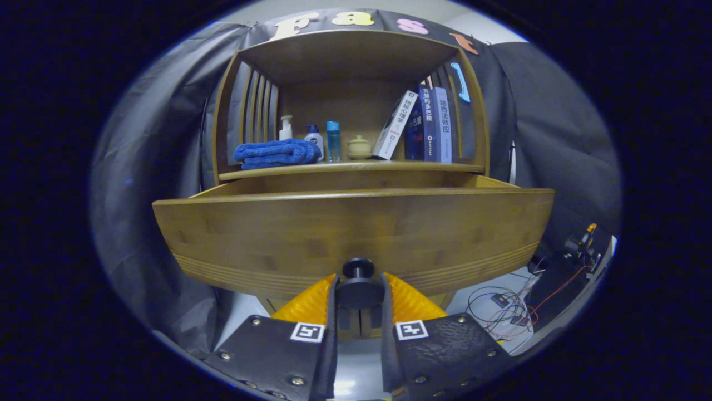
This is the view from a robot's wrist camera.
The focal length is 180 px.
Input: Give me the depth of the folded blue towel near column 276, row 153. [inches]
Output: roughly 12.7 inches
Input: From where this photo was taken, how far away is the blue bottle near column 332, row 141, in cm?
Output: roughly 51.2 centimetres
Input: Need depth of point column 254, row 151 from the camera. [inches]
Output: roughly 12.3 inches
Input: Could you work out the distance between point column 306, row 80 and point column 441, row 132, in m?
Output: roughly 0.515 metres
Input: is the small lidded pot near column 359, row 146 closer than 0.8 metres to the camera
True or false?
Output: true
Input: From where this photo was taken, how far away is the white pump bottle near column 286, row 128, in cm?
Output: roughly 49.9 centimetres
